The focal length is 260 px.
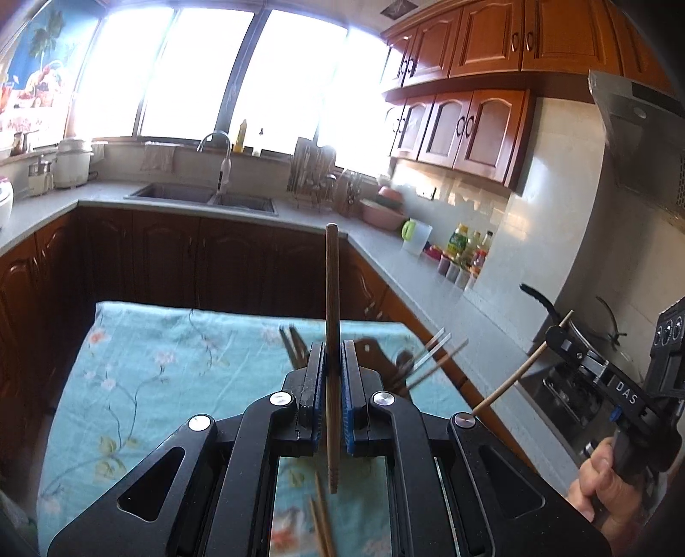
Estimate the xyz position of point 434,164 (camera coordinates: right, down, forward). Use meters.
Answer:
(0.504, -0.563, 1.114)

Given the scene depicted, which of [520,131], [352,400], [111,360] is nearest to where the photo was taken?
[352,400]

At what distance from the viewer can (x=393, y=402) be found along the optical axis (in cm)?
7.7

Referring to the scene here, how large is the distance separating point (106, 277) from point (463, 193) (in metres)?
1.97

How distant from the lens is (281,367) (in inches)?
18.58

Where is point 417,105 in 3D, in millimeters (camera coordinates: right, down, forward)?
(509, -1019, 1221)

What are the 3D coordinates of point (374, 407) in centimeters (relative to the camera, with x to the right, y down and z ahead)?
(1.4, 3.9, 7.5)

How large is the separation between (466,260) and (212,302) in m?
1.28

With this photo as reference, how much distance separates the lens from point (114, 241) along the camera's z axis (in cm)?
95.4

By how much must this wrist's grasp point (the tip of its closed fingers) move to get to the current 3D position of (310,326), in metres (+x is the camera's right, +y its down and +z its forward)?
(-0.045, 0.071, 0.480)

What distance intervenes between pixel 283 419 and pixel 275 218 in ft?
3.91

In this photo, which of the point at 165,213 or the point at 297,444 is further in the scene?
the point at 165,213

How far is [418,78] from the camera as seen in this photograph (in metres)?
1.02

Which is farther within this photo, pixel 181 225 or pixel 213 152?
pixel 213 152

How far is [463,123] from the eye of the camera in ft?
2.94

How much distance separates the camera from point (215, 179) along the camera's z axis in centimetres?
144.2

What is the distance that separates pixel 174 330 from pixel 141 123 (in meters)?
1.75

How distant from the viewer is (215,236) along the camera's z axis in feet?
3.69

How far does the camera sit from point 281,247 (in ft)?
4.08

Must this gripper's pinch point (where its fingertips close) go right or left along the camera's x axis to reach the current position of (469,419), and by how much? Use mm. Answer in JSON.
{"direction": "right", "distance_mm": 42}

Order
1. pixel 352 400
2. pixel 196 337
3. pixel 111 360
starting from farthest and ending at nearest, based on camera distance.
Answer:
pixel 196 337
pixel 111 360
pixel 352 400

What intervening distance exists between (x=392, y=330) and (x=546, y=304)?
447 mm

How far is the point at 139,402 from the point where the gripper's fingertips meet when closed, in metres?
0.37

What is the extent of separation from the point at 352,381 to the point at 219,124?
1.90 metres

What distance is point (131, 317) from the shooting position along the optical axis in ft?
1.43

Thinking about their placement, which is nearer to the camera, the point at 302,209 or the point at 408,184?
the point at 302,209

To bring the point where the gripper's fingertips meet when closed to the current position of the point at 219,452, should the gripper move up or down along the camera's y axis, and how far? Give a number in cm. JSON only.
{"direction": "down", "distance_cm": 1.8}
